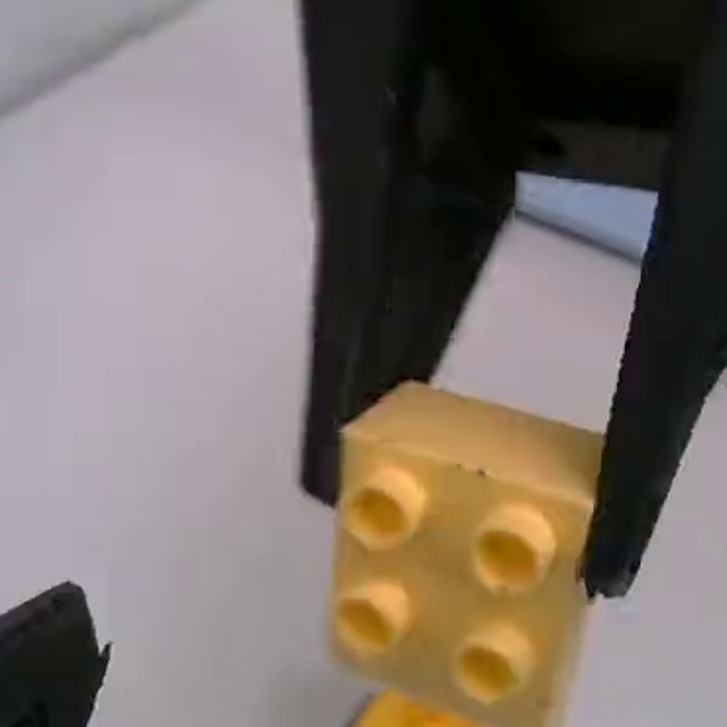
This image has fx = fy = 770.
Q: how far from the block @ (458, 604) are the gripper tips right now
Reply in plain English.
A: Right now, the block @ (458, 604) is 4 millimetres from the gripper tips.
